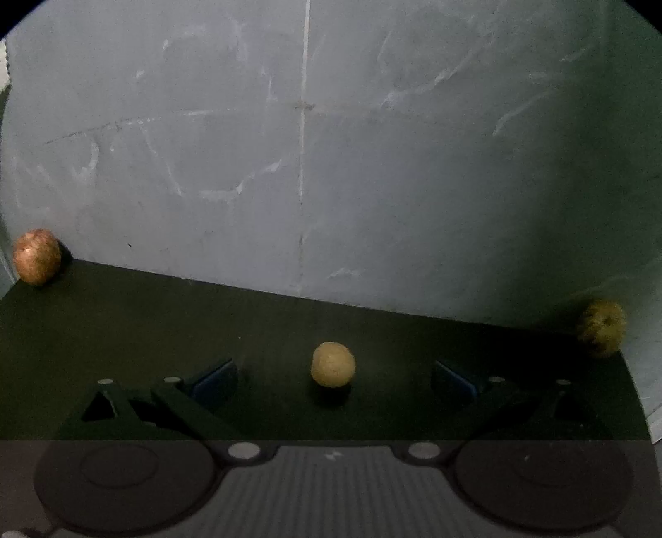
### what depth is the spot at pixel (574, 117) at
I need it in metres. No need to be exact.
Roughly 0.12m from the viewpoint.

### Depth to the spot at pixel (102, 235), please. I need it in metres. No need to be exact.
Approximately 0.24m.

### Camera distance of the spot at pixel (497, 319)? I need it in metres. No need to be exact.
It's 0.24m away.

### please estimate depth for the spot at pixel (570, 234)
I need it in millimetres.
Roughly 175mm from the viewpoint.

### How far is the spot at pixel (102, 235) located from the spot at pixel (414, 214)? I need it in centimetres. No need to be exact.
That's roughly 29cm.

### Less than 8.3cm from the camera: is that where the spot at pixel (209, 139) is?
Nope

